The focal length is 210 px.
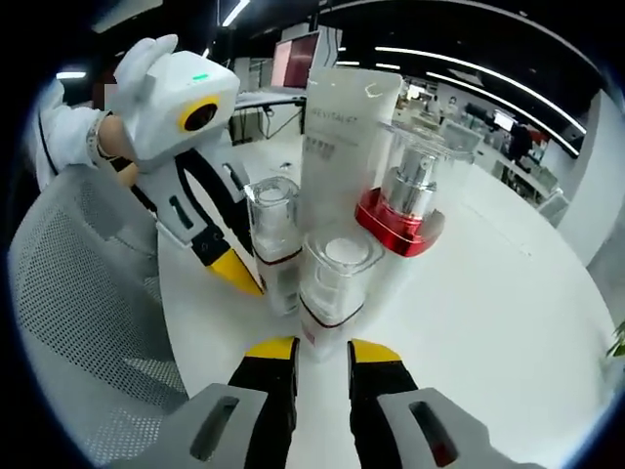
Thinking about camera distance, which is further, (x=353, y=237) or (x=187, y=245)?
(x=187, y=245)

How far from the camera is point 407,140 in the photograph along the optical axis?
6.9 cm

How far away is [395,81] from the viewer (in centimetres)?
6.3

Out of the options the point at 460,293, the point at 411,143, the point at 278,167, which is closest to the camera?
the point at 411,143

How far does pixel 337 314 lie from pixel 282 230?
4.9 centimetres

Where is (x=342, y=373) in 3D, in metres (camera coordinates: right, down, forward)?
(0.014, 0.107, 0.147)

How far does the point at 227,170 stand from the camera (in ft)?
0.47

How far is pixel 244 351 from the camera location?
0.15 metres

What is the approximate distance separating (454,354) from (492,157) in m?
2.34

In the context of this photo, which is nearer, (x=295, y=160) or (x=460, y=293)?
(x=460, y=293)

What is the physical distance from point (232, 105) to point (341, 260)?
119 millimetres

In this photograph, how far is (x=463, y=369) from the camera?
0.15 meters

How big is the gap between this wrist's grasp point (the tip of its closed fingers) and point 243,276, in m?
0.08

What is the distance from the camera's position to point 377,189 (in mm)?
97

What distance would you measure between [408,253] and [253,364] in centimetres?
8.1

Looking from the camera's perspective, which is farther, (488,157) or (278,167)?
(488,157)

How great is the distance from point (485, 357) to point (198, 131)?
33.3cm

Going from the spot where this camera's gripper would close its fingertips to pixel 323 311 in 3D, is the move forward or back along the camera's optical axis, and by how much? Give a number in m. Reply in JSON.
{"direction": "back", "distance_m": 0.037}

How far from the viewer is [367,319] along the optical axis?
0.424 feet

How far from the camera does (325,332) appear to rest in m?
0.10

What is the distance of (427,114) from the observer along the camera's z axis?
84.52 inches

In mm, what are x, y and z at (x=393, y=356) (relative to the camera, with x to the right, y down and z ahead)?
(32, 52, 82)

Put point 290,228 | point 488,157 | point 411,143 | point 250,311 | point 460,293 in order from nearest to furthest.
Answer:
point 411,143, point 290,228, point 250,311, point 460,293, point 488,157

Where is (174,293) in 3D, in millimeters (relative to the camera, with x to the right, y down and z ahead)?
(-163, 53, 176)

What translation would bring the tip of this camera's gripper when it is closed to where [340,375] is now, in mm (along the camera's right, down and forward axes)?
(1, 53, 18)

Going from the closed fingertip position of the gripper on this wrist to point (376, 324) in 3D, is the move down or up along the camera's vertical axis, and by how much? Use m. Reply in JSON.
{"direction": "down", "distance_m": 0.022}

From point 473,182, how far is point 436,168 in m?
0.69
